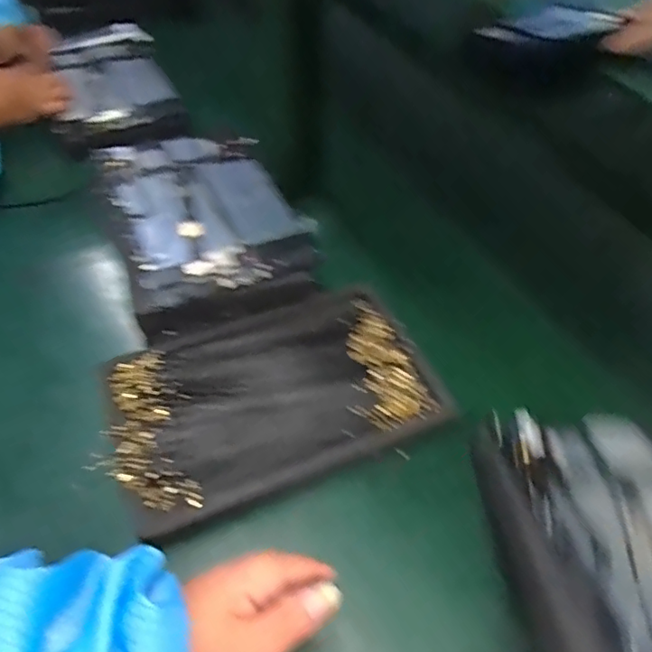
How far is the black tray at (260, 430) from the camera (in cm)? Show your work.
Endpoints: (106, 467), (412, 340)
Actual span ~ 25.9 cm
Span in pixels = sqrt((412 - 106)**2 + (467 - 340)**2) = 331 px
Focal length ~ 580 px
Distance from the camera = focal length * actual span / span in pixels = 580 * 25.9 / 331 = 45.4 cm
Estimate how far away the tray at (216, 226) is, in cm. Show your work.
Endpoints: (183, 136), (236, 318)
Actual span ~ 18.1 cm
Span in pixels = sqrt((236 - 183)**2 + (318 - 136)**2) = 190 px
Distance from the camera = focal length * actual span / span in pixels = 580 * 18.1 / 190 = 55.3 cm
